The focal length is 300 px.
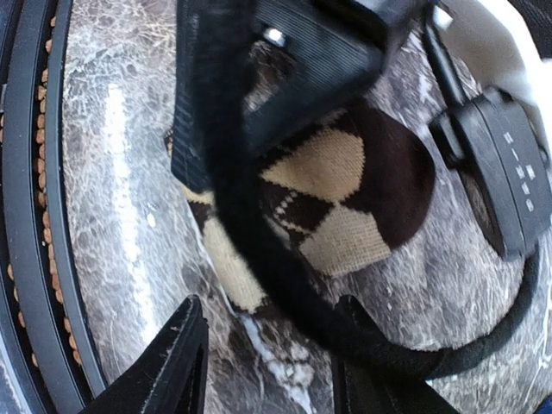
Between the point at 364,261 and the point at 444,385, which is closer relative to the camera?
the point at 364,261

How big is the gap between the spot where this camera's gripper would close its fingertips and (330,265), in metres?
0.052

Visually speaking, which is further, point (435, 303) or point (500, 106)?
point (435, 303)

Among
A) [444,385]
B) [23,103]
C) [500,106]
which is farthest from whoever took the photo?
[444,385]

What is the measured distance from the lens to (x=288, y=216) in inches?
4.90

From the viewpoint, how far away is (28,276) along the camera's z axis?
0.110 m

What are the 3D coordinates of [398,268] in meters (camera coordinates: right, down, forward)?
(0.068, 0.032, 0.142)

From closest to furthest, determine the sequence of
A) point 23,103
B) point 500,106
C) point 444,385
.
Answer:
point 500,106, point 23,103, point 444,385

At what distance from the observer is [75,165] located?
118 millimetres

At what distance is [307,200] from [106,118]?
101 mm

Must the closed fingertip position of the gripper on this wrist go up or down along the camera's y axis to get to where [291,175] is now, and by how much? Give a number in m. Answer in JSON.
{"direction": "up", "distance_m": 0.044}

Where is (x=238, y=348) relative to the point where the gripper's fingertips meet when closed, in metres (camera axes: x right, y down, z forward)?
(-0.015, 0.035, 0.046)

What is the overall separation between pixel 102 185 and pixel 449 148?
13.7 cm

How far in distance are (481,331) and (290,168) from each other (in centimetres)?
17.2

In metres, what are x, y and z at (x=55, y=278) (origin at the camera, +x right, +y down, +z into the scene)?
(-0.105, 0.035, 0.117)

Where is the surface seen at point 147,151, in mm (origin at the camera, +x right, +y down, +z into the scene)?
(-54, -25, 125)

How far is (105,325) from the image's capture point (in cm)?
11.6

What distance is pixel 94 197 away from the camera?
0.119 m

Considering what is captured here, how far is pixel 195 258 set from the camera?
126 mm

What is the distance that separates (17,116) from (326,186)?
0.531 ft

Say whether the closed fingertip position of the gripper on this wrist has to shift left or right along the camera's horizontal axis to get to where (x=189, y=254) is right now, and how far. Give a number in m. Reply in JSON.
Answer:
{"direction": "left", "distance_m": 0.035}

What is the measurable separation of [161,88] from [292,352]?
141mm

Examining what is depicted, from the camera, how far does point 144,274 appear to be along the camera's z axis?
121 mm

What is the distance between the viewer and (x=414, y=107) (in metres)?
0.150

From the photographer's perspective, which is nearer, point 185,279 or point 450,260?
point 185,279

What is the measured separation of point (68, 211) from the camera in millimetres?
116

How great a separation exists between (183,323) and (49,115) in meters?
0.128
